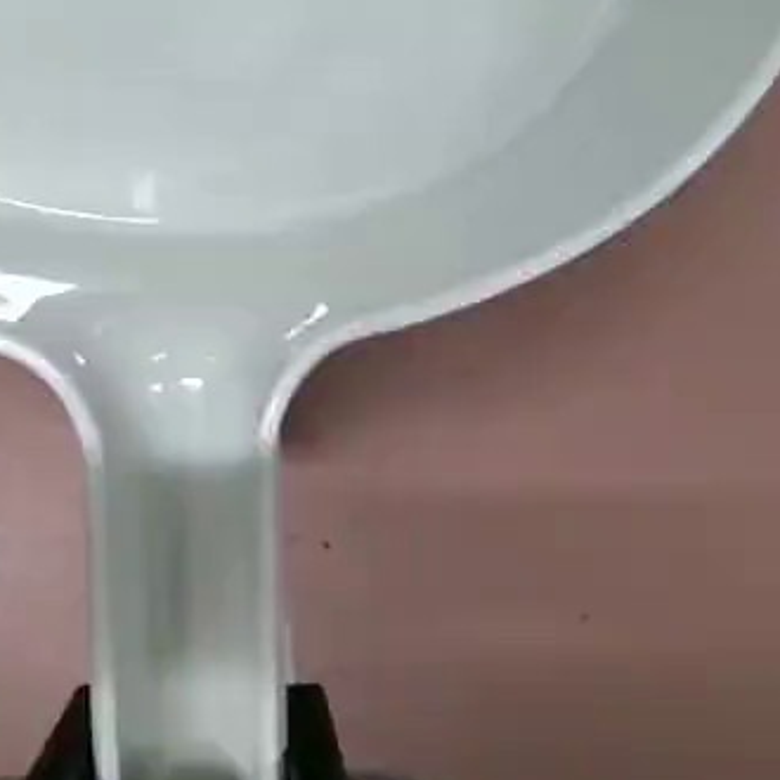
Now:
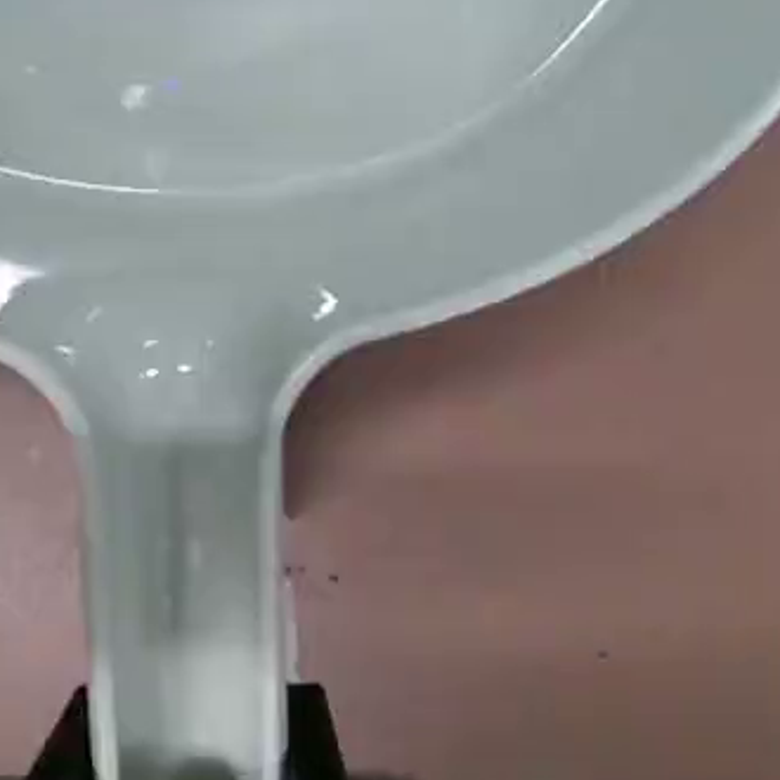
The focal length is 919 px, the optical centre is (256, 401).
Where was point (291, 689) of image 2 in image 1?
on the gripper
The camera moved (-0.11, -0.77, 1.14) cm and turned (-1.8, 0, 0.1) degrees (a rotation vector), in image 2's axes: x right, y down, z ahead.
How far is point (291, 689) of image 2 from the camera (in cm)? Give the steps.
In image 1: it moves with the camera, so can't triangulate
Depth ≈ 14.1 cm
